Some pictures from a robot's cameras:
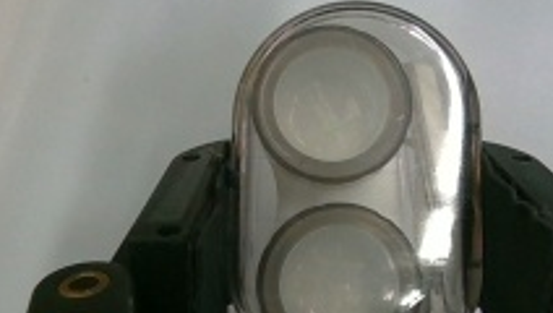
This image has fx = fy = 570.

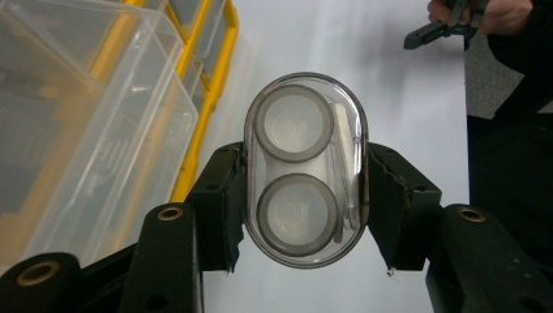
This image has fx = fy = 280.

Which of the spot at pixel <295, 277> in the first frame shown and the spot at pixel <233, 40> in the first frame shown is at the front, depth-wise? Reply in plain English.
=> Going with the spot at pixel <295, 277> in the first frame shown.
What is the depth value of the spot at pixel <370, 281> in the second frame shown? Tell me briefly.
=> About 34.2 cm.
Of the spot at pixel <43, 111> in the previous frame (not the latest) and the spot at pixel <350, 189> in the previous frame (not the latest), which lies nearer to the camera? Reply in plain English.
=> the spot at pixel <350, 189> in the previous frame (not the latest)
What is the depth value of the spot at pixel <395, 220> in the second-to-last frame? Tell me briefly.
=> Roughly 8.0 cm from the viewpoint.
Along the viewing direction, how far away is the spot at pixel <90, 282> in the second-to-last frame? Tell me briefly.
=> Roughly 7.1 cm.
